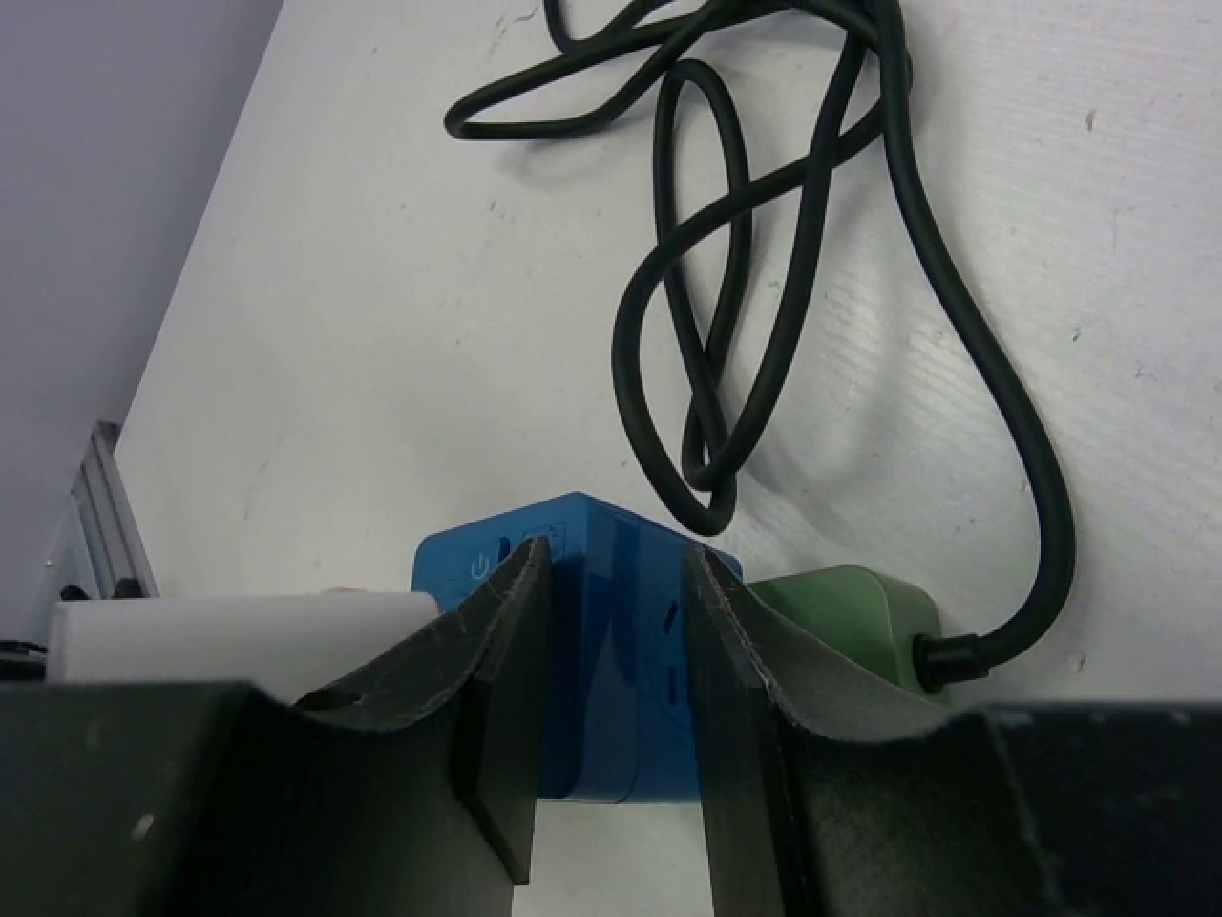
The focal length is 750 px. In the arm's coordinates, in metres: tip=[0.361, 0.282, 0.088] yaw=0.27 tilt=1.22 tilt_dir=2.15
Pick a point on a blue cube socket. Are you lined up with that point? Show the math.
Blue cube socket: at (611, 709)
Where the gripper would land, going straight down: (619, 560)
Offset right in the picture ≈ -0.001 m
Offset up in the picture ≈ -0.029 m
Picture right, in the arm's axes = (cos(yaw), sin(yaw)) = (cos(0.27), sin(0.27)) = (0.964, 0.267)
Picture up, in the arm's axes = (-sin(yaw), cos(yaw)) = (-0.267, 0.964)
Move = offset right · picture right + offset up · picture up = -0.001 · (0.964, 0.267) + (-0.029) · (-0.267, 0.964) = (0.007, -0.028) m
Goal = tip + move = (0.361, 0.282) + (0.007, -0.028) = (0.368, 0.254) m
Distance to move = √(0.007² + (-0.028)²) = 0.029 m
Lined up (within 0.02 m)? 0.029 ≥ 0.02, so no
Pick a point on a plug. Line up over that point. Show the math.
Plug: at (231, 633)
Where the gripper would land, going straight down: (619, 560)
Offset right in the picture ≈ -0.032 m
Offset up in the picture ≈ -0.015 m
Picture right, in the arm's axes = (cos(yaw), sin(yaw)) = (cos(0.27), sin(0.27)) = (0.964, 0.267)
Picture up, in the arm's axes = (-sin(yaw), cos(yaw)) = (-0.267, 0.964)
Move = offset right · picture right + offset up · picture up = -0.032 · (0.964, 0.267) + (-0.015) · (-0.267, 0.964) = (-0.027, -0.023) m
Goal = tip + move = (0.361, 0.282) + (-0.027, -0.023) = (0.334, 0.259) m
Distance to move = √((-0.027)² + (-0.023)²) = 0.035 m
Lined up before moving (within 0.02 m)? 0.035 ≥ 0.02, so no
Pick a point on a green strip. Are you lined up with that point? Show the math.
Green strip: at (841, 612)
Where the gripper would land, going straight down: (619, 560)
Offset right in the picture ≈ 0.022 m
Offset up in the picture ≈ -0.009 m
Picture right, in the arm's axes = (cos(yaw), sin(yaw)) = (cos(0.27), sin(0.27)) = (0.964, 0.267)
Picture up, in the arm's axes = (-sin(yaw), cos(yaw)) = (-0.267, 0.964)
Move = offset right · picture right + offset up · picture up = 0.022 · (0.964, 0.267) + (-0.009) · (-0.267, 0.964) = (0.024, -0.003) m
Goal = tip + move = (0.361, 0.282) + (0.024, -0.003) = (0.385, 0.279) m
Distance to move = √(0.024² + (-0.003)²) = 0.024 m
Lined up (within 0.02 m)? 0.024 ≥ 0.02, so no
